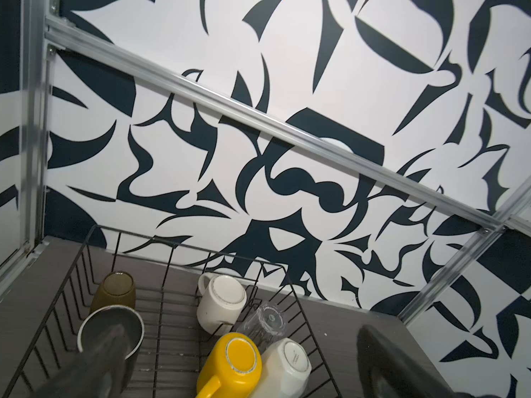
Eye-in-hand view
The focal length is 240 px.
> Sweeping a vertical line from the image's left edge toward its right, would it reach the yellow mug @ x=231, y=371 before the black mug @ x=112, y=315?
no
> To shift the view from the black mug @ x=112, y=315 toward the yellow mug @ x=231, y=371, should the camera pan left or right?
right
